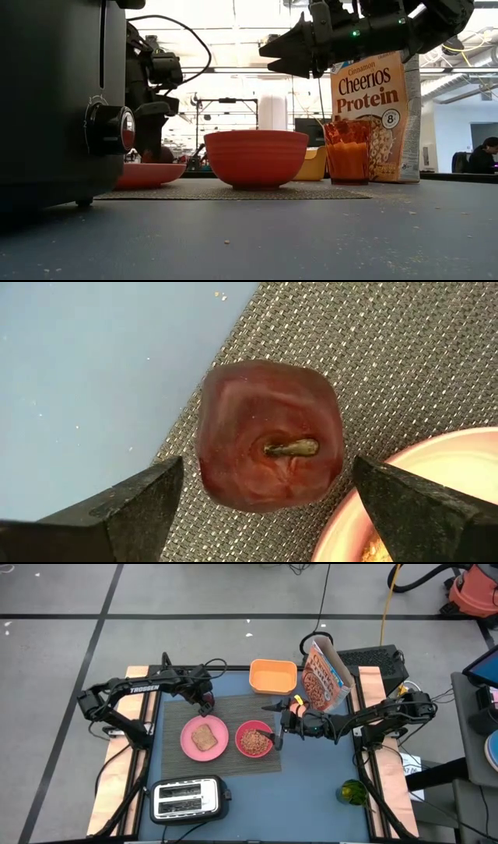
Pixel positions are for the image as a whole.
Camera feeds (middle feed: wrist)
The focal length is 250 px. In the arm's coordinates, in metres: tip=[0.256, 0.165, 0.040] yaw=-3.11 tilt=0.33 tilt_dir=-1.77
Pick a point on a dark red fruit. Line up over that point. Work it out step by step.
Dark red fruit: pixel (268, 438)
Spot straight below the gripper: (274, 468)
Offset right in the picture ≈ -0.006 m
Offset up in the picture ≈ 0.015 m
Picture right, in the arm's axes = (cos(yaw), sin(yaw)) = (cos(-3.11), sin(-3.11)) = (-1.000, -0.032)
Picture up, in the arm's axes = (-sin(yaw), cos(yaw)) = (0.032, -1.000)
Move = offset right × picture right + offset up × picture up = -0.006 × (-1.000, -0.032) + 0.015 × (0.032, -1.000) = (0.006, -0.015) m
Goal = tip + move = (0.256, 0.165) + (0.006, -0.015) = (0.262, 0.150) m
Distance to move = √(0.006² + (-0.015)²) = 0.016 m
Already lined up (within 0.02 m)? 0.016 < 0.02, so yes
